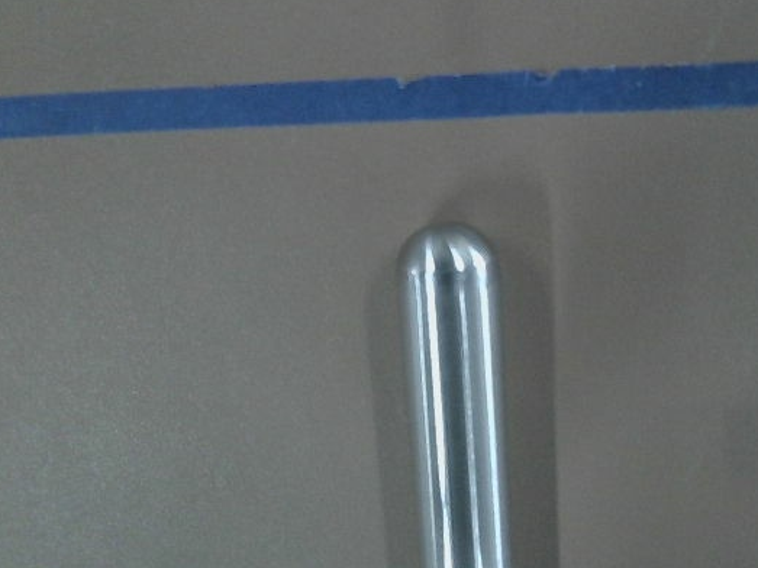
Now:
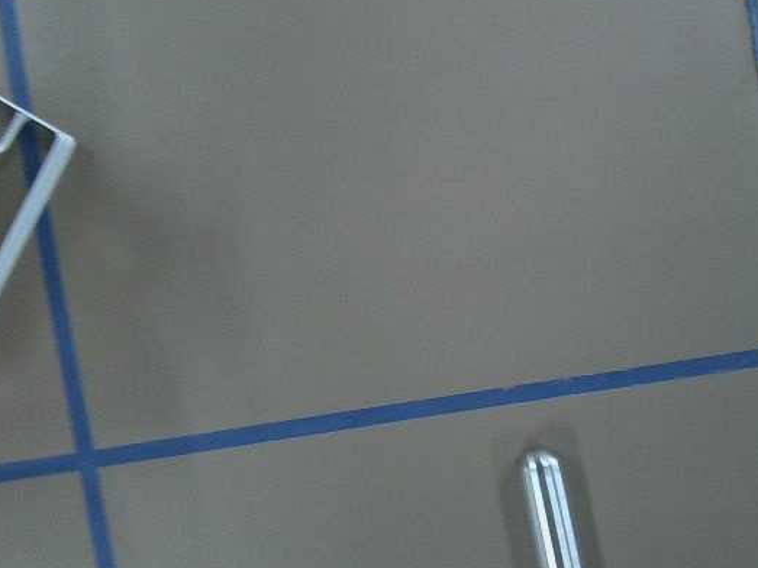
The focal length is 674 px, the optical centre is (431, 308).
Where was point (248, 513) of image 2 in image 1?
out of view
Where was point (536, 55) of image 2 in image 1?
out of view
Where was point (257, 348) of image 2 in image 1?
out of view
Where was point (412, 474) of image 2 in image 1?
[185, 250]
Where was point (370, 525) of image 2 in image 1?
[103, 340]
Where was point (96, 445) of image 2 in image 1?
out of view
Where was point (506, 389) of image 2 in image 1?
[400, 81]
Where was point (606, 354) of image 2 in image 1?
[652, 19]
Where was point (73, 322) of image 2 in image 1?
out of view
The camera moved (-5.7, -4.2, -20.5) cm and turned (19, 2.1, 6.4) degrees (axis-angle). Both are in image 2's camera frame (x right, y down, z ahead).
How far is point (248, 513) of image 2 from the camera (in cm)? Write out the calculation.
In image 1: out of view, so can't triangulate
Estimated depth ≈ 37.1 cm
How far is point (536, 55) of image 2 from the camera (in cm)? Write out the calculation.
In image 1: out of view, so can't triangulate
Estimated depth ≈ 36.9 cm
